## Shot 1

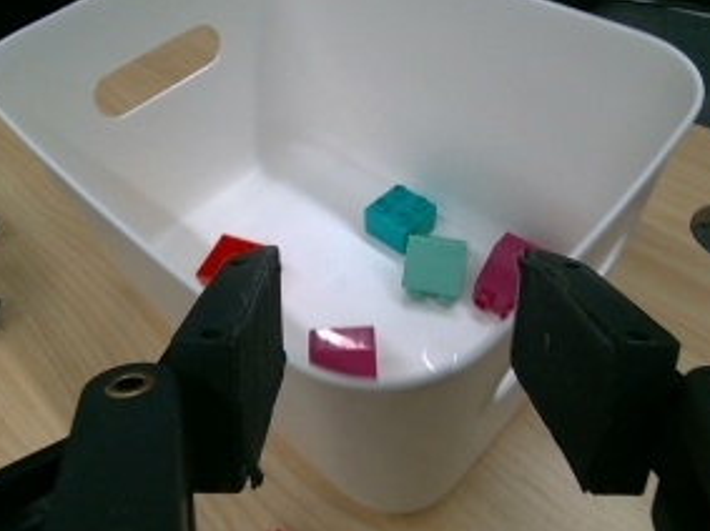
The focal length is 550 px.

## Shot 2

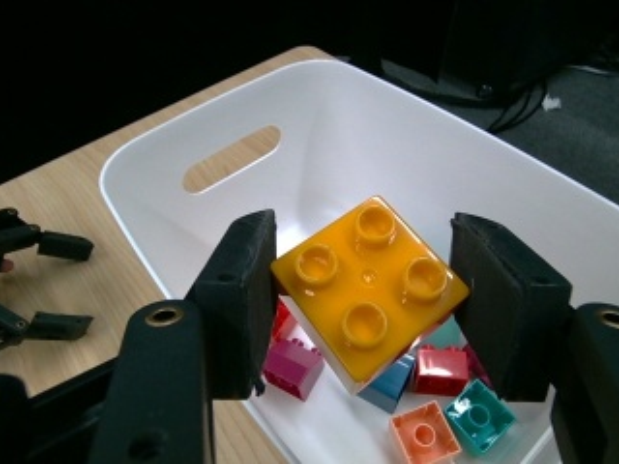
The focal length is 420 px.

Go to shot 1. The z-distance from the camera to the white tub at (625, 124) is 0.221 meters.
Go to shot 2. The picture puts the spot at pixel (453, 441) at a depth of 0.242 meters.
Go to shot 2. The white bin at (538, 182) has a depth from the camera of 0.215 meters.
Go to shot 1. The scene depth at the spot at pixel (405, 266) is 0.299 meters.
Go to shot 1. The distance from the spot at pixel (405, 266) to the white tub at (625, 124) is 0.128 meters.
